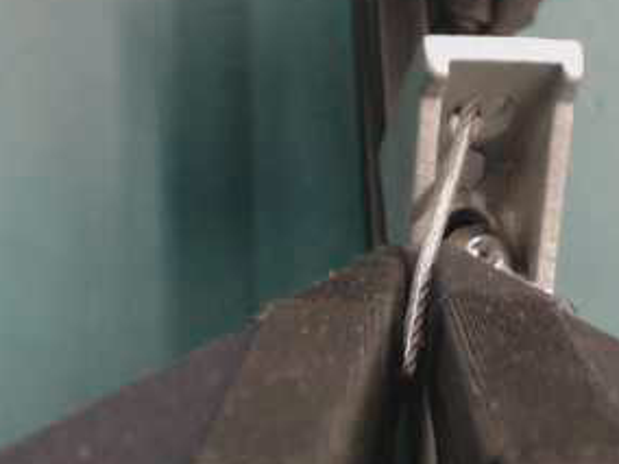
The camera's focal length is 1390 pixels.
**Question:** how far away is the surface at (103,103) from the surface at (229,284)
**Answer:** It comes to 3.6 cm.

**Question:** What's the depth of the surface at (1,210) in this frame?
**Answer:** It's about 20.6 cm away.

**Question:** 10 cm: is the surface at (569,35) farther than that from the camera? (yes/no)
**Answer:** yes

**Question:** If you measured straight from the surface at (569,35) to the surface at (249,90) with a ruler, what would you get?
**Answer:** Around 5.7 cm.

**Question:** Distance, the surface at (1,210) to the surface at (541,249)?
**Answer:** Looks like 8.4 cm.

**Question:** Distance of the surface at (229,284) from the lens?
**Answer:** It's about 20.6 cm away.

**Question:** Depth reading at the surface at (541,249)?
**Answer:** 16.4 cm from the camera.

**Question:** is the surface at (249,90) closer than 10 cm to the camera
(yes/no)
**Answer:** no

